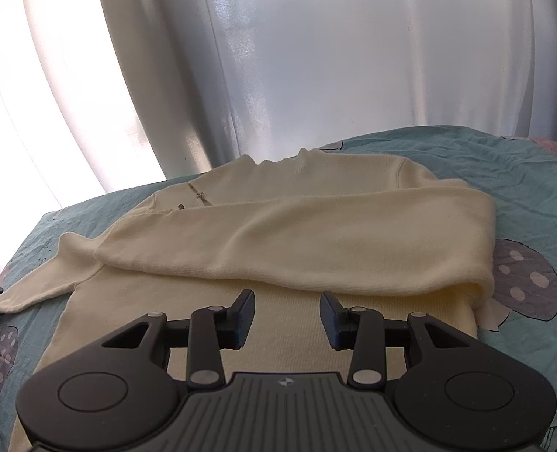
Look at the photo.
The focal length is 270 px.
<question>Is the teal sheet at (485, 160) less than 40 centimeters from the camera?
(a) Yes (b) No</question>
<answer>a</answer>
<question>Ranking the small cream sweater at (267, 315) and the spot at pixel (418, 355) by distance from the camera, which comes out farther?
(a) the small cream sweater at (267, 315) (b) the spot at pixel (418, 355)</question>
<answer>a</answer>
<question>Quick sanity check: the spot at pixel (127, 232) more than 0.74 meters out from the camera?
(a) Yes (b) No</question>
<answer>b</answer>
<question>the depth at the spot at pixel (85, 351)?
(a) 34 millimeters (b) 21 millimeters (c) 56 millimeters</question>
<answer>c</answer>
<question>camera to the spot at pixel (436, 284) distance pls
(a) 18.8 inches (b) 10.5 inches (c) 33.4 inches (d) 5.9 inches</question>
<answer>d</answer>
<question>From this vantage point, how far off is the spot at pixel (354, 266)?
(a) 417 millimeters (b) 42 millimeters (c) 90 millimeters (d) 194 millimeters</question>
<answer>d</answer>
